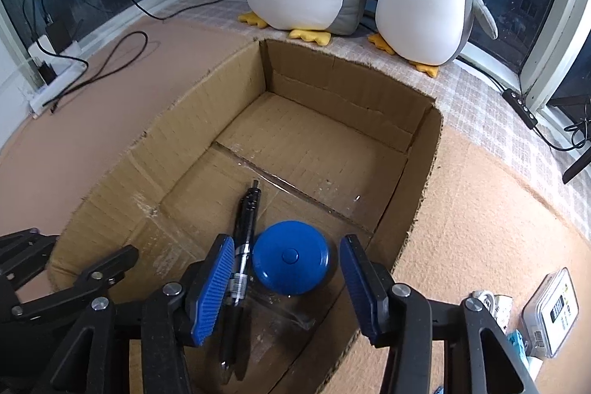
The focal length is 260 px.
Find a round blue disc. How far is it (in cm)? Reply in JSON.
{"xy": [290, 254], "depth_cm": 15.7}
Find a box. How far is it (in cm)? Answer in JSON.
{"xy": [336, 142], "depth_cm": 21.3}
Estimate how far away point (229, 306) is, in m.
0.140
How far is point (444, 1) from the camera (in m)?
0.189
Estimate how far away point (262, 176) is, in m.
0.201
